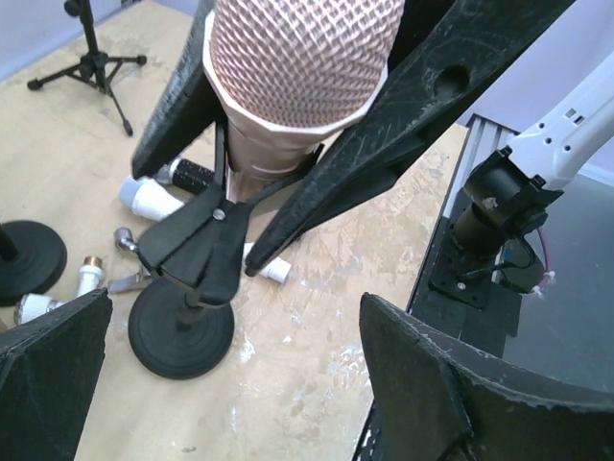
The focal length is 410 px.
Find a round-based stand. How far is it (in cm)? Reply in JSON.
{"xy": [178, 348], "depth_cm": 42.7}
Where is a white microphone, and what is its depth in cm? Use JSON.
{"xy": [295, 52], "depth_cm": 9.2}
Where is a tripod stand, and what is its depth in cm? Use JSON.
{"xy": [91, 67], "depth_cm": 61.8}
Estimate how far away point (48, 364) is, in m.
0.100
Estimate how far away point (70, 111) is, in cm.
63.7
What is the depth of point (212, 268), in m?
0.145
